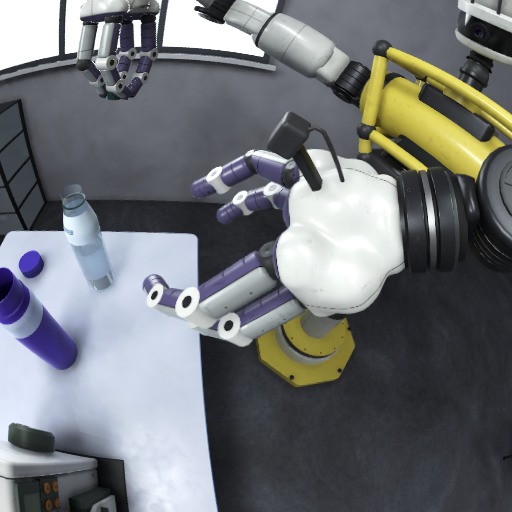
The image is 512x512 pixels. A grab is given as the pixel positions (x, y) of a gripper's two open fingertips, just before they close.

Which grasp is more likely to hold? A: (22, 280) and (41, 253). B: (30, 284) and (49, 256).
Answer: A

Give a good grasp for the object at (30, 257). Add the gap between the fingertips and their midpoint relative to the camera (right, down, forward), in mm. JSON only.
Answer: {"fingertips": [[19, 276], [45, 256]], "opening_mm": 87, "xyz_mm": [-550, 26, 473]}

